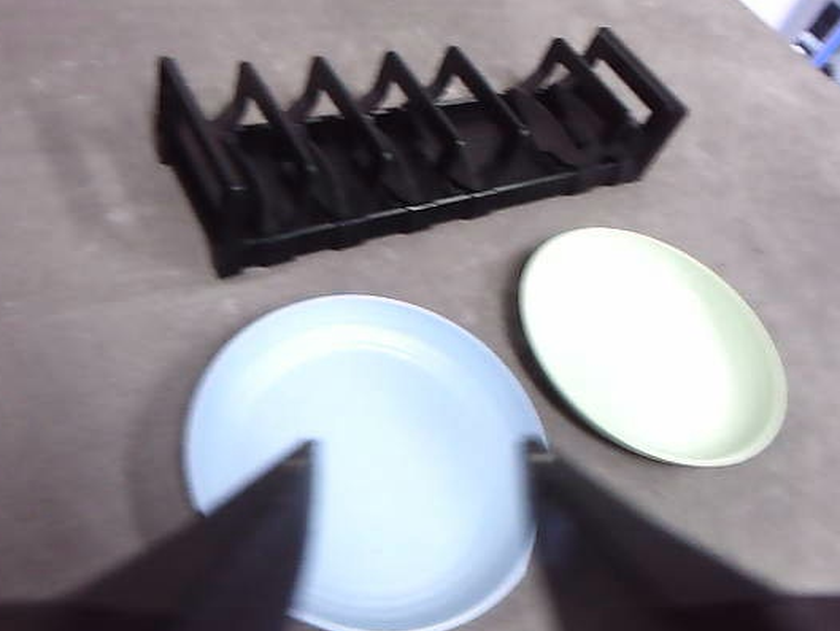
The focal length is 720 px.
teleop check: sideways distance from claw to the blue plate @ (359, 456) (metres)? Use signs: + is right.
-0.034

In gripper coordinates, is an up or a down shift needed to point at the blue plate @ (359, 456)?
down

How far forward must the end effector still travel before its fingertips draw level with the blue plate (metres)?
0.239

